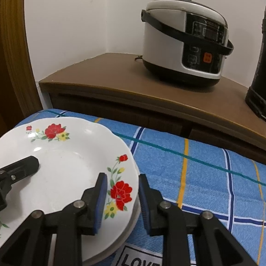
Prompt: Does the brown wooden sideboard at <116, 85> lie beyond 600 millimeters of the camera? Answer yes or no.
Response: no

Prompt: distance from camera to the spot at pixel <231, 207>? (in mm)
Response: I'd say 156 millimeters.

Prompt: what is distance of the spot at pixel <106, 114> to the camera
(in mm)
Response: It's about 332 millimeters away.

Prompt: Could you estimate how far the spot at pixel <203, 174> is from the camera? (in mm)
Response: The camera is 203 millimeters from the spot at pixel <203, 174>.

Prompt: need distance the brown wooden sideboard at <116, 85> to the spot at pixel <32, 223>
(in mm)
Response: About 304 millimeters apart.

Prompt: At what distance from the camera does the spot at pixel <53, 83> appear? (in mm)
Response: Roughly 325 millimeters.

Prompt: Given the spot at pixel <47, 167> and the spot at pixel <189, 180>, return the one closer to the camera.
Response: The spot at pixel <47, 167> is nearer.

